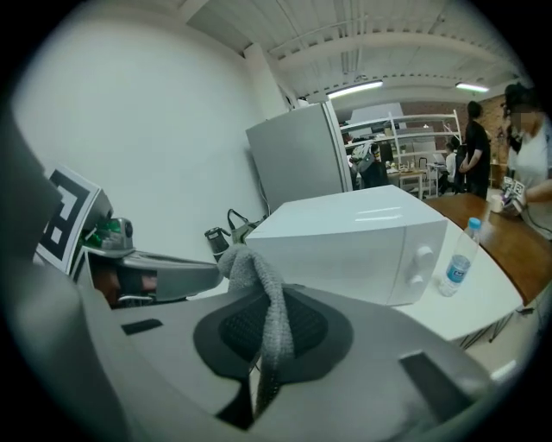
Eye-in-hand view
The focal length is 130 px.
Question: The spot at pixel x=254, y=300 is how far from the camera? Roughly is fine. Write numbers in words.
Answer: Seven centimetres.

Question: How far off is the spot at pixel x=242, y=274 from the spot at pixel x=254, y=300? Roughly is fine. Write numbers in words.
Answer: Three centimetres.

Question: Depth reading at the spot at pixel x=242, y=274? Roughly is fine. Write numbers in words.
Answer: Ten centimetres.

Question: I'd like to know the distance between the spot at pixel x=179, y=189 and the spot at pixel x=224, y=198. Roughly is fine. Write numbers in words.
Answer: Twenty-three centimetres.

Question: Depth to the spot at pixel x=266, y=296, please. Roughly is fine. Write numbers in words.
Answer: Nine centimetres.

